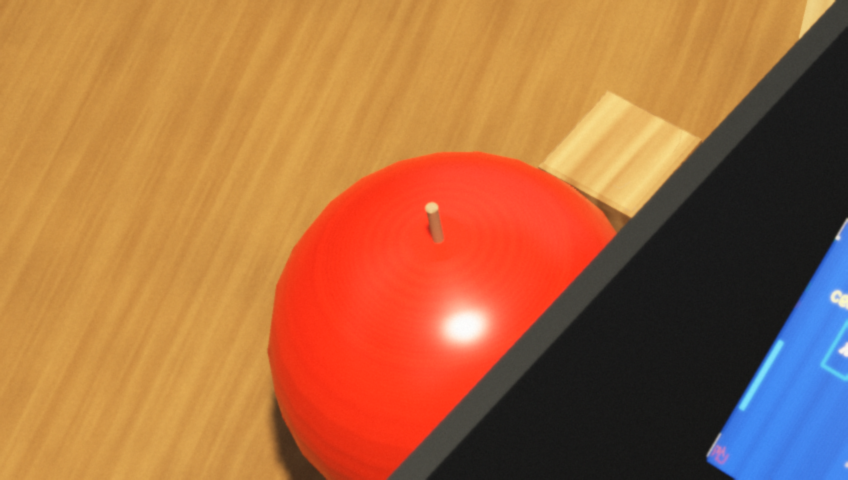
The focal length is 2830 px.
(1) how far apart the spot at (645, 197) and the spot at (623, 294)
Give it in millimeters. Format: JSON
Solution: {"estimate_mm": 123}
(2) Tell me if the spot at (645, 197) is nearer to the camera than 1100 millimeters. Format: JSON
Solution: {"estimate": true}
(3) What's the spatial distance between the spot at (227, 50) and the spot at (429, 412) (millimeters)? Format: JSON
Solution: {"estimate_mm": 170}
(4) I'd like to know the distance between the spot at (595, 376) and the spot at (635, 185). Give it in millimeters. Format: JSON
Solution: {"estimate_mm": 122}
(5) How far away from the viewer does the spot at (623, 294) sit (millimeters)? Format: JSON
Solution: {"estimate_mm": 497}
